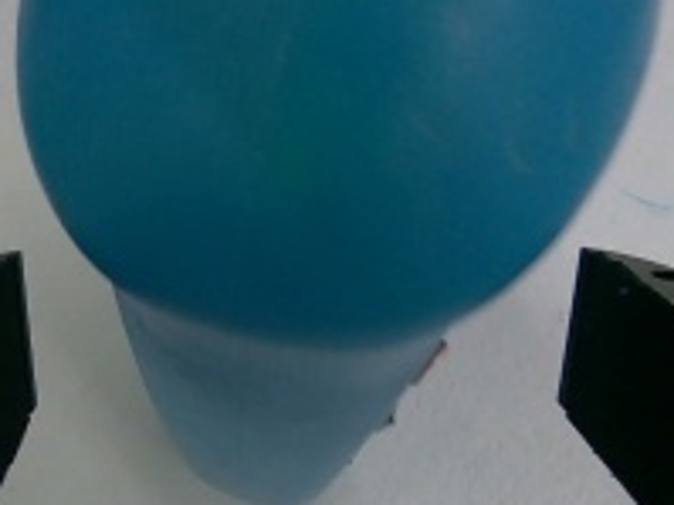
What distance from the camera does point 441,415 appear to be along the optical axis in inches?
8.25

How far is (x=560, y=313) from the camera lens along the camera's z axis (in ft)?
0.740

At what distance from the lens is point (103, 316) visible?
0.208 meters

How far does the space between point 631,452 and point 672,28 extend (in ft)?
0.699

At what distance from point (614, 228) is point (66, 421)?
0.172 m

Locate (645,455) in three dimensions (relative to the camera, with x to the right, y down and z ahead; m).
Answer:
(0.037, 0.025, 0.096)

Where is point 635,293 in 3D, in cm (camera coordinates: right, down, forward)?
(3.6, 0.5, 9.8)

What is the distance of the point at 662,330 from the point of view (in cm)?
9.4

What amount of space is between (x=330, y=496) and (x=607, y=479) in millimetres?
74

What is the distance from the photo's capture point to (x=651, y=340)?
3.76 inches

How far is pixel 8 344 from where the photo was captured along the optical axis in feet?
0.304

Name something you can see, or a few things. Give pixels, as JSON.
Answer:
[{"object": "blue bottle", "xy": [333, 167]}]

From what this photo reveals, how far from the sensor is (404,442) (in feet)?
0.674

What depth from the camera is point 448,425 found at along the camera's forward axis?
209 mm

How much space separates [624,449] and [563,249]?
0.458 ft
